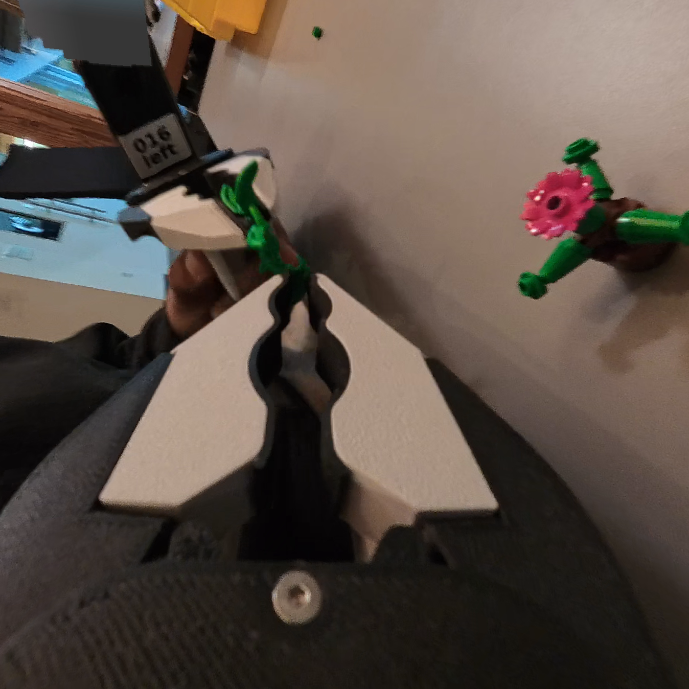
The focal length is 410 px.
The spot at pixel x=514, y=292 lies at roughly 14.1 cm from the camera.
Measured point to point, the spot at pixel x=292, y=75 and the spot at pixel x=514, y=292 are 29.9 cm apart.
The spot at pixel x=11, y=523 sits 5.8 cm from the camera.
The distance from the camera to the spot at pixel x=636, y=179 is 11.6 cm.
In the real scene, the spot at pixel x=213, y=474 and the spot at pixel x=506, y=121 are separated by 15.4 cm, point to point.
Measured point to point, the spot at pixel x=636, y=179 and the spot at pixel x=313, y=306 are 9.3 cm apart.
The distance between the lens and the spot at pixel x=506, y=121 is 15.0 cm.
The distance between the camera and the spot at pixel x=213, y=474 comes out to 6.8 cm.
